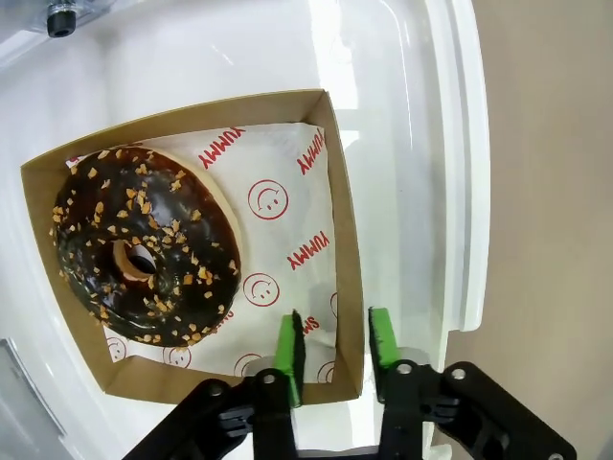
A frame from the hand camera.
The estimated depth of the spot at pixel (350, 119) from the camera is 5.2 inches.
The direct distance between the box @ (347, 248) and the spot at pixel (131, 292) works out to 3.7 inches.
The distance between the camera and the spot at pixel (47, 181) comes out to 5.2 inches.
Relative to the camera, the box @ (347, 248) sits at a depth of 5.4 inches.
